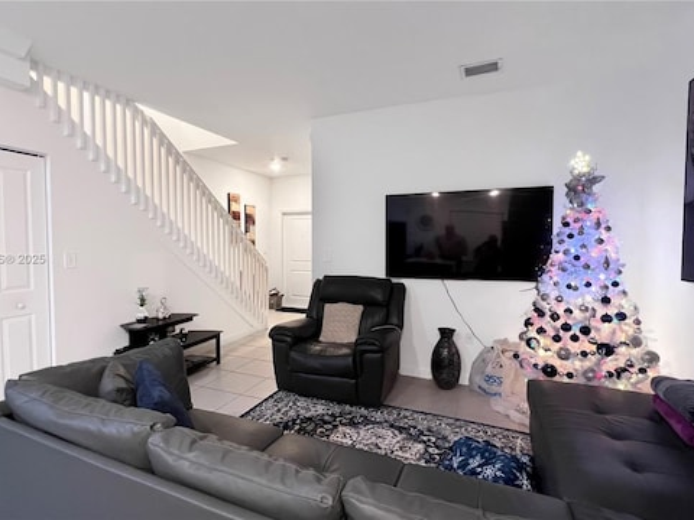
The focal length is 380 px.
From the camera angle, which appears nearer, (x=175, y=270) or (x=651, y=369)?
(x=651, y=369)

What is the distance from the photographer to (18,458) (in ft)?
3.80

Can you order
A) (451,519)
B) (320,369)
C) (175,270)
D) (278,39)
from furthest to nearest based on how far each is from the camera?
(175,270) > (320,369) > (278,39) > (451,519)

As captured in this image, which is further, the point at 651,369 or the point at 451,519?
the point at 651,369

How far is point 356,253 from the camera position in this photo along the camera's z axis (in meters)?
3.81

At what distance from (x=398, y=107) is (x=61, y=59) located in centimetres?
272

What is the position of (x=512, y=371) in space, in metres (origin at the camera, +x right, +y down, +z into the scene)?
(1.30, 0.89, 3.10)

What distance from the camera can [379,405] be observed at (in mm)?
2872

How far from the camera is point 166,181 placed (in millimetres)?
3889

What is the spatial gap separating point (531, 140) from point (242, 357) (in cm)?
356

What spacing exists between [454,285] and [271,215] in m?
4.52

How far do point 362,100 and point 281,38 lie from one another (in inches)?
47.2

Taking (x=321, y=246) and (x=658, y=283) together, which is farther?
(x=321, y=246)

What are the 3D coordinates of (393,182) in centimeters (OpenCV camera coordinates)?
(44, -74, 364)

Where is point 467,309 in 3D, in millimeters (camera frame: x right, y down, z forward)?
(1064, 446, 3444)

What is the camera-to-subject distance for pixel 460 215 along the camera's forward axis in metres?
3.39

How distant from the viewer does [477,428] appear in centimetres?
263

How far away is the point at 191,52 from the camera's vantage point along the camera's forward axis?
8.19 ft

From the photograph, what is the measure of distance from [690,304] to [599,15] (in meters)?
1.78

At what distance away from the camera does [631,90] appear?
291cm

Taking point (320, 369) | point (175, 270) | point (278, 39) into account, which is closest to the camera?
point (278, 39)

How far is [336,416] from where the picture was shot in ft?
8.92

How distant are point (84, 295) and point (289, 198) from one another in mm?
4428
